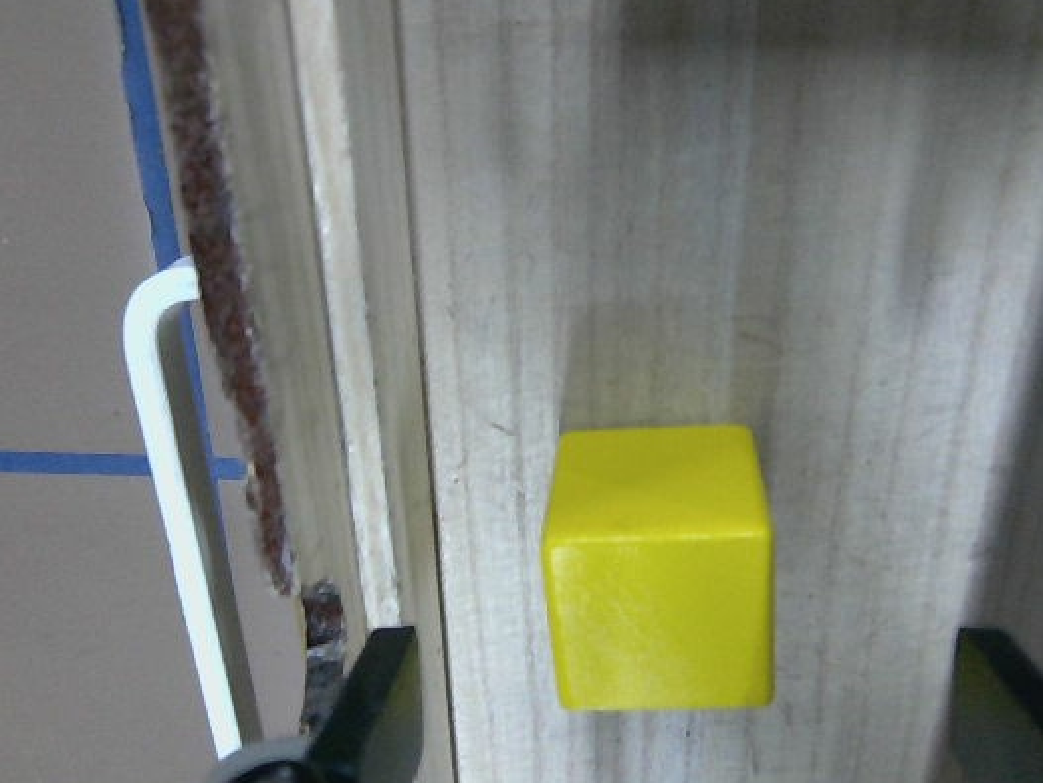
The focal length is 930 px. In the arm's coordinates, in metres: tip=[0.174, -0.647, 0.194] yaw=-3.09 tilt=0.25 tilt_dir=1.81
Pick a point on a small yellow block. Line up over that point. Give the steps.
Small yellow block: pixel (659, 526)
Going straight down, the gripper lands at: (640, 372)
Error right in the image ≈ 0.000 m
Error up in the image ≈ -0.011 m
Image right, in the arm's axes = (cos(yaw), sin(yaw)) = (cos(-3.09), sin(-3.09)) = (-0.999, -0.052)
Image up, in the arm's axes = (-sin(yaw), cos(yaw)) = (0.052, -0.999)
Move = error right * image right + error up * image up = 0.000 * (-0.999, -0.052) + (-0.011) * (0.052, -0.999) = (-0.001, 0.011) m
New position = tip + move = (0.174, -0.647) + (-0.001, 0.011) = (0.173, -0.636) m
Distance to move = sqrt((-0.001)^2 + 0.011^2) = 0.011 m
Already lined up (within 0.02 m)? 0.011 < 0.02, so yes
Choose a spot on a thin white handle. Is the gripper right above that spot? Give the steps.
Thin white handle: pixel (157, 306)
Going straight down, the gripper lands at: (640, 372)
Error right in the image ≈ -0.100 m
Error up in the image ≈ 0.033 m
Image right, in the arm's axes = (cos(yaw), sin(yaw)) = (cos(-3.09), sin(-3.09)) = (-0.999, -0.052)
Image up, in the arm's axes = (-sin(yaw), cos(yaw)) = (0.052, -0.999)
Move = error right * image right + error up * image up = -0.100 * (-0.999, -0.052) + 0.033 * (0.052, -0.999) = (0.102, -0.028) m
New position = tip + move = (0.174, -0.647) + (0.102, -0.028) = (0.276, -0.675) m
Distance to move = sqrt(0.102^2 + (-0.028)^2) = 0.106 m
Lined up (within 0.02 m)? 0.106 >= 0.02, so no
